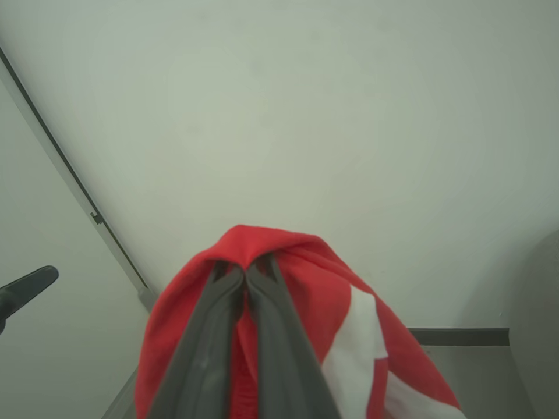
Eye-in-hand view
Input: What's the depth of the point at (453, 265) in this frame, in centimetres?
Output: 55.3 cm from the camera.
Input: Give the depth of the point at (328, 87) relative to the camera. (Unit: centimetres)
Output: The depth is 48.2 cm.
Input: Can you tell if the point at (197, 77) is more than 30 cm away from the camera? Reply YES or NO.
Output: YES
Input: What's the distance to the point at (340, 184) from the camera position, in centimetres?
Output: It's roughly 55.3 cm from the lens.
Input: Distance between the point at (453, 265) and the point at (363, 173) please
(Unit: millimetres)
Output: That's roughly 247 mm.
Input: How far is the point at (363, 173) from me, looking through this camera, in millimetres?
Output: I'd say 529 mm.
